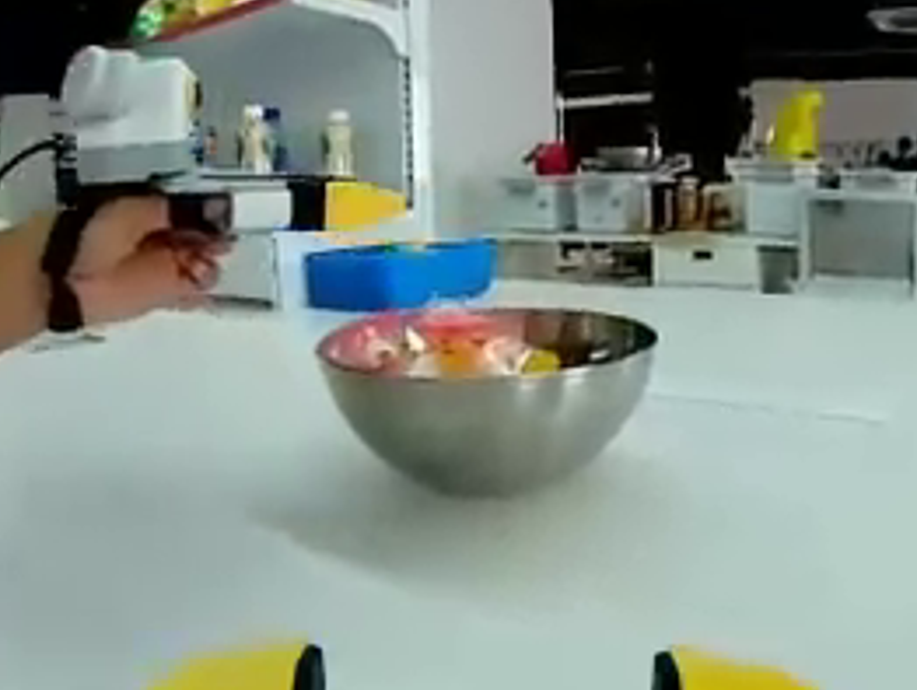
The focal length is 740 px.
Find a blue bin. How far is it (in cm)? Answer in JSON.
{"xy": [404, 274], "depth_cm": 110.2}
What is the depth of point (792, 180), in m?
2.30
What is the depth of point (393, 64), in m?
1.35
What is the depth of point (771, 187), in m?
2.34
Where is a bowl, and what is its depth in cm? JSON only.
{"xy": [488, 436], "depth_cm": 35.5}
